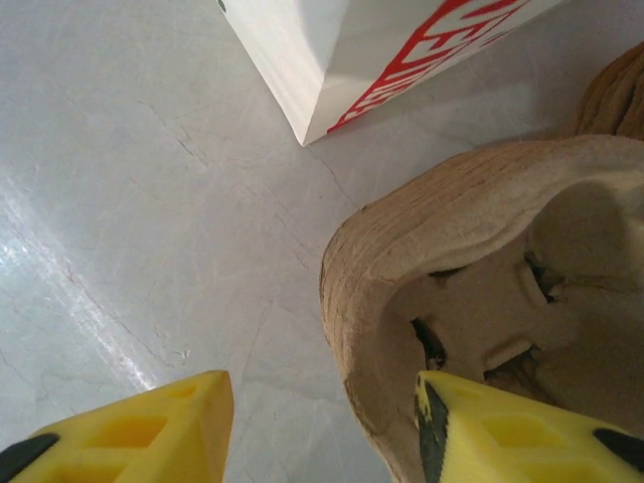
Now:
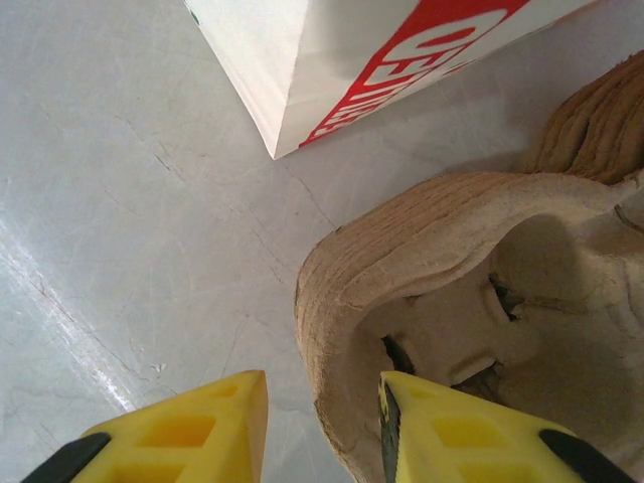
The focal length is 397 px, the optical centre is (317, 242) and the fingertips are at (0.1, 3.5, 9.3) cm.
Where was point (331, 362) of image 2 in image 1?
[360, 340]
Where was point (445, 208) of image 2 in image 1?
[480, 176]
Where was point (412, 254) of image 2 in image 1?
[447, 223]
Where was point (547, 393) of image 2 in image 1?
[590, 379]
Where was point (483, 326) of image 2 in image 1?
[519, 308]
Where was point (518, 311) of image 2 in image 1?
[557, 292]
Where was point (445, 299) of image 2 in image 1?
[477, 279]
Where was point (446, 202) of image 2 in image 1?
[481, 170]
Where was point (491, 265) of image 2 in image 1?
[527, 242]
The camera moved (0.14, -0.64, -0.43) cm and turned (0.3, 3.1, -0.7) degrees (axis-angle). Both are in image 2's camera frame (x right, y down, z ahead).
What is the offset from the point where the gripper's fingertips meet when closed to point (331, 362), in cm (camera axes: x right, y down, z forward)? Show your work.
In image 1: (360, 340)
Lens distortion: small
Without the rotation = (360, 340) rotated by (-0.3, -3.1, 0.7) degrees = (337, 342)
Shift in y = 342 - 362 = -20 px
Pixels from centre = 342 - 242 = 100 px
Depth = (focal length · move down - pixels from centre · move ahead) / shift = (397 · (-0.64) - 100 · (-0.43)) / (-20) = (-254.08 - (-43)) / (-20) = -211.08 / (-20) = 10.6 cm
Right of the camera = (x - centre x) · depth / focal length = (331 - 317) · 10.6 / 397 = 0.4 cm
Down from the camera = (y - centre y) · depth / focal length = (362 - 242) · 10.6 / 397 = 3.2 cm
Offset = (right, down, depth) - fingertips = (0.4, 3.2, 10.6) - (0.1, 3.5, 9.3) = (0.3, -0.3, 1.3) cm
Is that point where the fingertips would close? maybe
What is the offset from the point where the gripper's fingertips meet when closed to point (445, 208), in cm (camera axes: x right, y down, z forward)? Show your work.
In image 1: (480, 176)
Lens distortion: small
Without the rotation = (480, 176) rotated by (-0.3, -3.1, 0.7) degrees = (456, 181)
Shift in y = 181 - 208 = -27 px
Pixels from centre = 181 - 242 = -61 px
Depth = (focal length · move down - pixels from centre · move ahead) / shift = (397 · (-0.64) - (-61) · (-0.43)) / (-27) = (-254.08 - 26.23) / (-27) = -280.31 / (-27) = 10.4 cm
Right of the camera = (x - centre x) · depth / focal length = (445 - 317) · 10.4 / 397 = 3.4 cm
Down from the camera = (y - centre y) · depth / focal length = (208 - 242) · 10.4 / 397 = -0.9 cm
Offset = (right, down, depth) - fingertips = (3.4, -0.9, 10.4) - (0.1, 3.5, 9.3) = (3.3, -4.4, 1.1) cm
Is that point where the fingertips would close? no
